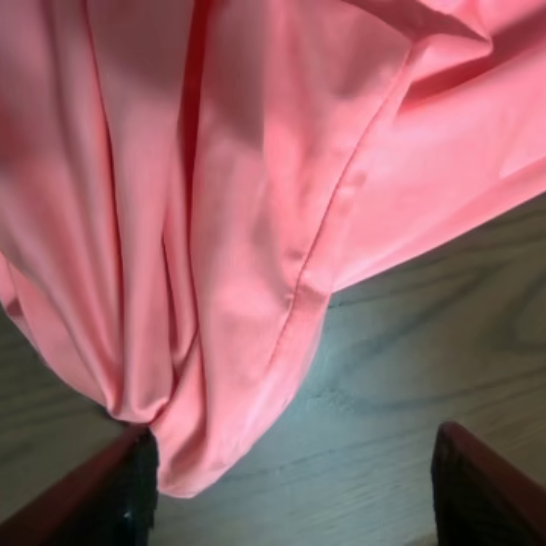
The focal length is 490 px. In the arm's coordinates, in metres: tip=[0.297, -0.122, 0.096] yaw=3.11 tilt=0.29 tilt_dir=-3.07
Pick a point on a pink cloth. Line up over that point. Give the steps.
Pink cloth: at (181, 161)
Spot straight below the gripper: (224, 305)
Offset right in the image: about -0.008 m
Offset up in the image: about 0.042 m
Image right, in the arm's axes = (cos(yaw), sin(yaw)) = (cos(3.11), sin(3.11)) = (-1.000, 0.032)
Image up, in the arm's axes = (-sin(yaw), cos(yaw)) = (-0.032, -1.000)
Move = offset right * image right + offset up * image up = -0.008 * (-1.000, 0.032) + 0.042 * (-0.032, -1.000) = (0.007, -0.042) m
Goal = tip + move = (0.297, -0.122) + (0.007, -0.042) = (0.304, -0.164) m
Length of the move = sqrt(0.007^2 + (-0.042)^2) = 0.043 m
Already lined up (within 0.02 m)? 0.043 >= 0.02, so no
